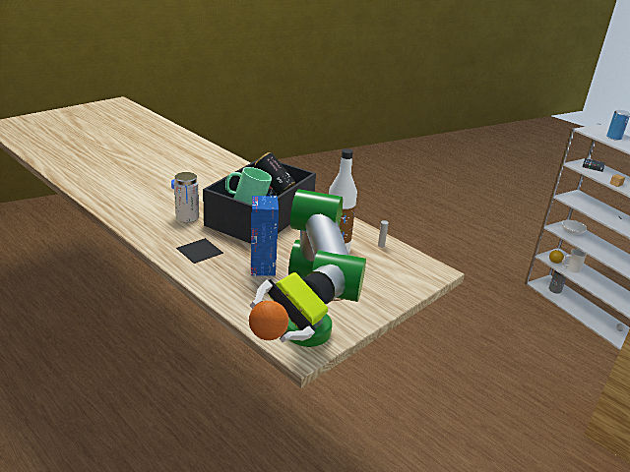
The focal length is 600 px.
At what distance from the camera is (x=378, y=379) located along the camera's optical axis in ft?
8.349

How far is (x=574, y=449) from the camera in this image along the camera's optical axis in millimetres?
2293

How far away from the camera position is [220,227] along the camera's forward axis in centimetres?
174.4

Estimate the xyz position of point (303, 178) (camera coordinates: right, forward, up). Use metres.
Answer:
(-0.035, 1.889, 0.180)

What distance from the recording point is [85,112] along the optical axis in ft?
8.208

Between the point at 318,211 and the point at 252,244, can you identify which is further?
the point at 252,244

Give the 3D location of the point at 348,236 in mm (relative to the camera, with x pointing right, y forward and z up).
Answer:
(94, 1666, -1)

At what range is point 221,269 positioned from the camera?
158.8 cm

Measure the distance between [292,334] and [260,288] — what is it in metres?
0.093

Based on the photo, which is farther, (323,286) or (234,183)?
(234,183)

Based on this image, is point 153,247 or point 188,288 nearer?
point 188,288

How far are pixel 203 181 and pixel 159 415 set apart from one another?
92.8 cm

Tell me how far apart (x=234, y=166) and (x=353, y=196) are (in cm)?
68.5

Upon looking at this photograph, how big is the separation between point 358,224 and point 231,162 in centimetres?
58.9

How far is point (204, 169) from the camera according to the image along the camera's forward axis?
211.0 cm

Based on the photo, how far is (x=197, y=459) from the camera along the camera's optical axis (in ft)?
6.993

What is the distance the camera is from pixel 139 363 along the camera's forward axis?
252.2 centimetres

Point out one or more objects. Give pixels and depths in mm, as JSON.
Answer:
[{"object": "jar", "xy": [186, 197], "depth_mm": 1735}, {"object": "box", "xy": [264, 235], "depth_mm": 1514}, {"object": "mug", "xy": [250, 184], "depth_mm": 1689}, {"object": "tile", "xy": [199, 251], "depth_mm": 1653}]
